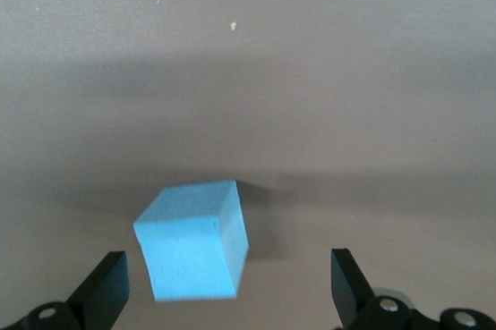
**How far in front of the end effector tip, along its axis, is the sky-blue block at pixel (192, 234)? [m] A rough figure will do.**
0.04 meters more.

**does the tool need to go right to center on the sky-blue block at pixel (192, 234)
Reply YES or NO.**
NO

